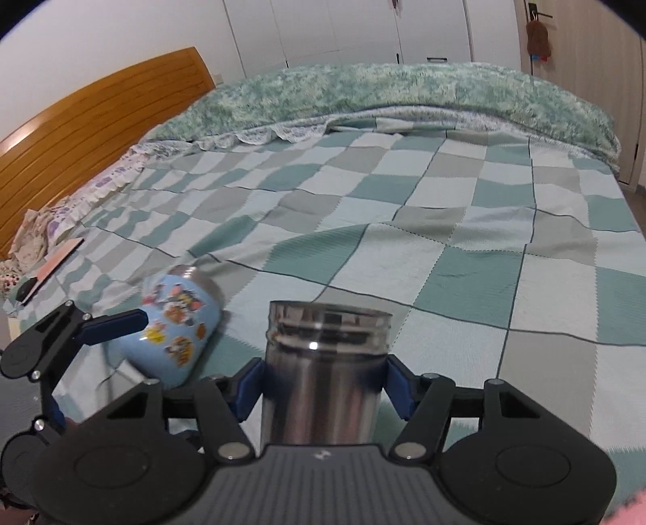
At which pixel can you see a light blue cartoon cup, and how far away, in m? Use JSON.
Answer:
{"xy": [178, 322], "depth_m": 0.259}

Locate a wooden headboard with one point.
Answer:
[80, 133]

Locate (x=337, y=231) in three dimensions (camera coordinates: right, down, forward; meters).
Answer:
(0.016, -0.078, 0.382)

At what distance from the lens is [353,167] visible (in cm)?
54.6

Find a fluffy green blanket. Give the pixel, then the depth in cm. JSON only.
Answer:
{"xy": [404, 93], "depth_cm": 63.1}

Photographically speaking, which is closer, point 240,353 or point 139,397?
point 139,397

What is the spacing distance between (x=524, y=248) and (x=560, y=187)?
0.656 feet

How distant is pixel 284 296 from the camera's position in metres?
0.34

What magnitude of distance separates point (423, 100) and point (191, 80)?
1.70m

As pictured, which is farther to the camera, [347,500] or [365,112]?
[365,112]

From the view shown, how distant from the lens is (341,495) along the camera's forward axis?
0.04 m

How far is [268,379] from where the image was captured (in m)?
0.12

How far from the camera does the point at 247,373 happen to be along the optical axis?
11.1cm

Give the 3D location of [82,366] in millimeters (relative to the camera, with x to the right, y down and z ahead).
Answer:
(-341, 106, 312)

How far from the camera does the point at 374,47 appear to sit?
1410 millimetres

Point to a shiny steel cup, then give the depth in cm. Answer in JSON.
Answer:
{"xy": [323, 363], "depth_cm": 11.1}

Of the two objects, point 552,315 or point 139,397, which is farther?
point 552,315

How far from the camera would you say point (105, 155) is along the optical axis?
45.09 inches

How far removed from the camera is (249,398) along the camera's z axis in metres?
0.11

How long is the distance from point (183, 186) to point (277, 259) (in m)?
0.53

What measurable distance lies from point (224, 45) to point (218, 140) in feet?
5.47
